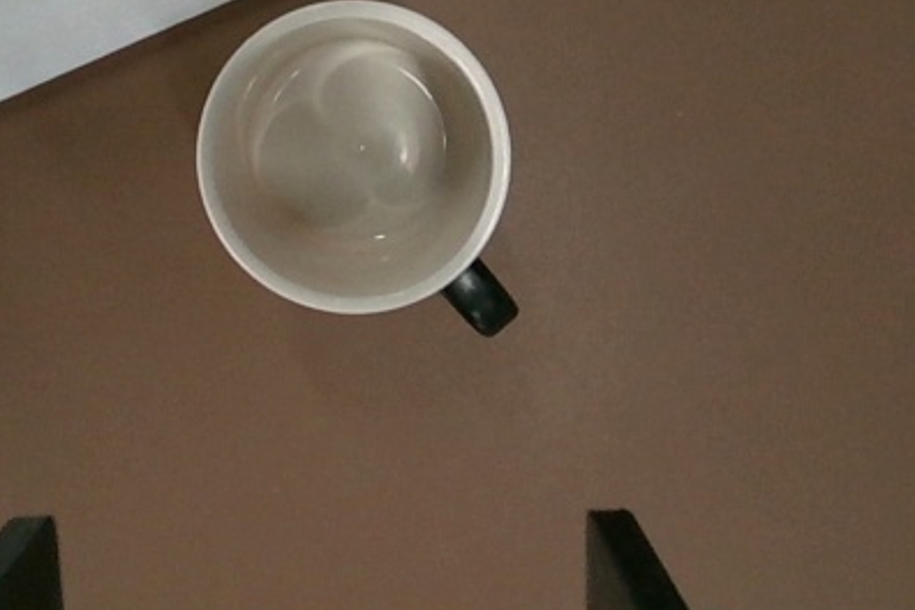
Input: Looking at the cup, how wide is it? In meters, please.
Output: 0.095
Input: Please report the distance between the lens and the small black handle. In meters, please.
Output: 0.294
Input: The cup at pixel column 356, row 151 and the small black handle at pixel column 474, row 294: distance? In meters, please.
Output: 0.091
